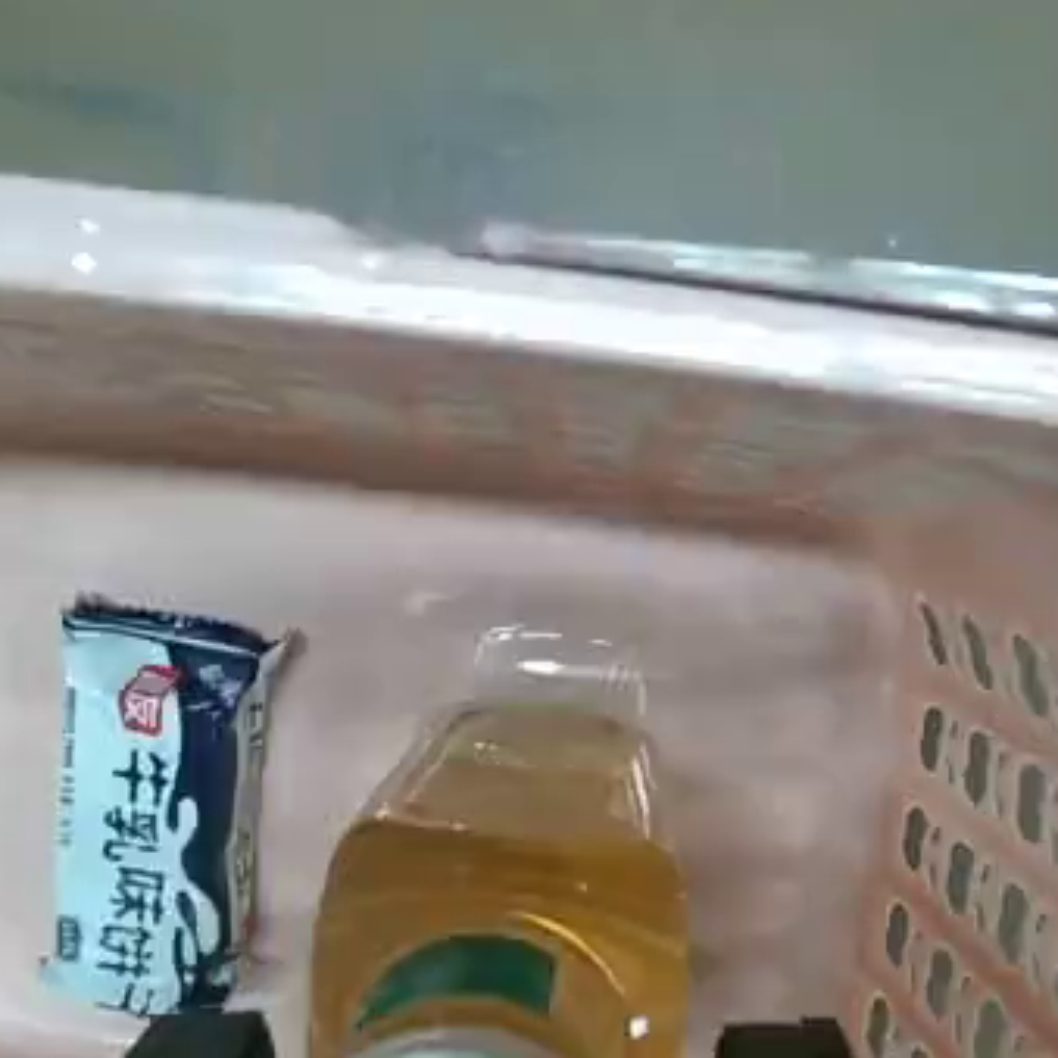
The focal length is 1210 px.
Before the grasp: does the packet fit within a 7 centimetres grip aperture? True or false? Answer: true
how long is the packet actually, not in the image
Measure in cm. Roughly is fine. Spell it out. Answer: nine centimetres
